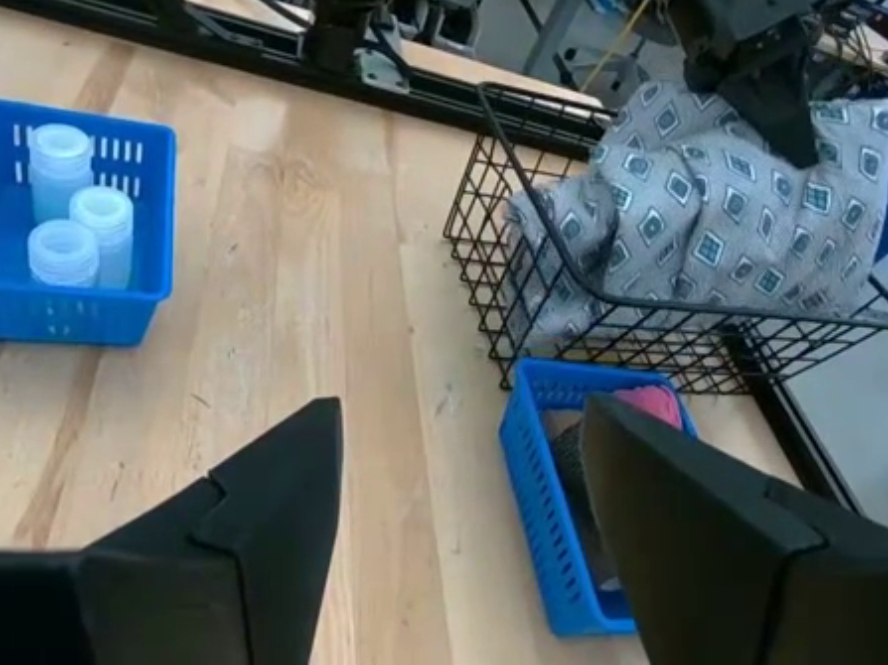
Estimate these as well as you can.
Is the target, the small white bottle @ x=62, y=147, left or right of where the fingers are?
Left, as far as I can tell.
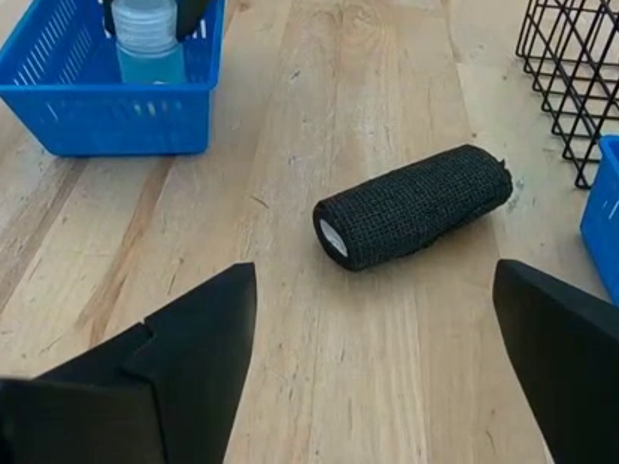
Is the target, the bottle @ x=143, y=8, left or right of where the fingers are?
Left, as far as I can tell.
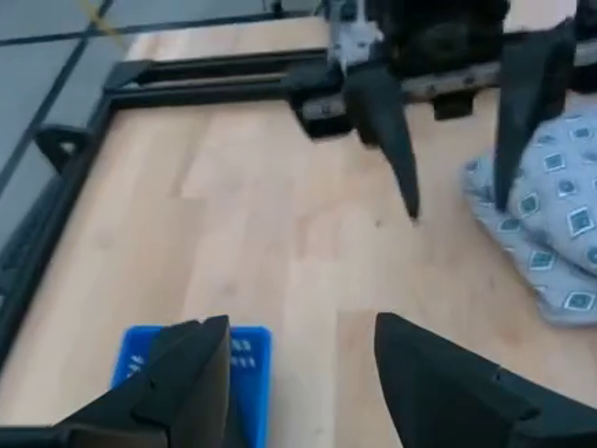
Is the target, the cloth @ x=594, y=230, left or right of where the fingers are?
Right, as far as I can tell.
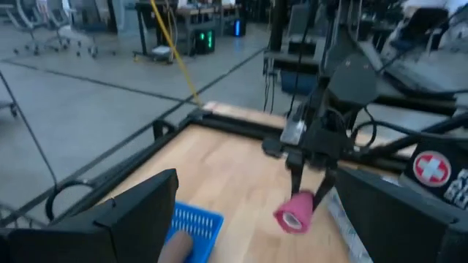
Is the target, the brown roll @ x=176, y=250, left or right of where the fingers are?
Left, as far as I can tell.
